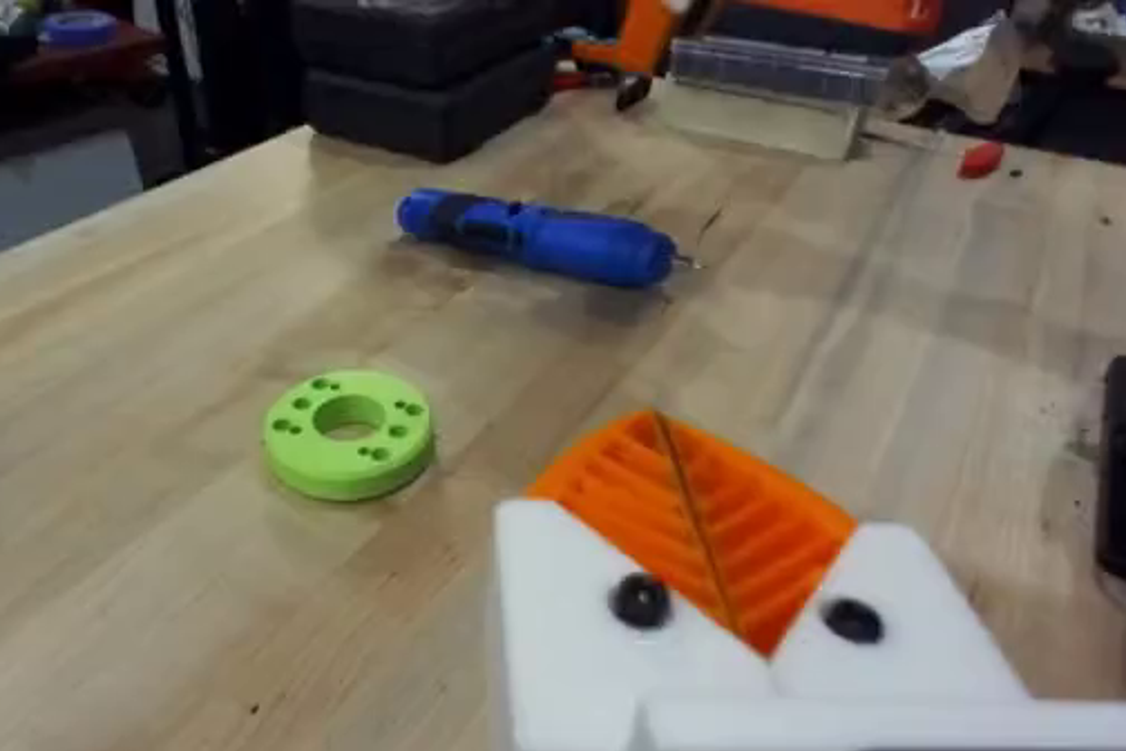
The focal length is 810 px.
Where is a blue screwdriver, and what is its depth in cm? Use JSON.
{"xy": [590, 246], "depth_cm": 55.4}
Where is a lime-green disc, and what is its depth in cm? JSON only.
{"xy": [347, 428], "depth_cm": 44.8}
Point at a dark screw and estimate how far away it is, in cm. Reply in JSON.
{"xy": [640, 593], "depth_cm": 13.5}
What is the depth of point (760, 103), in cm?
77.7
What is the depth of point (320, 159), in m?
0.756
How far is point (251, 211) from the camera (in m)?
0.668
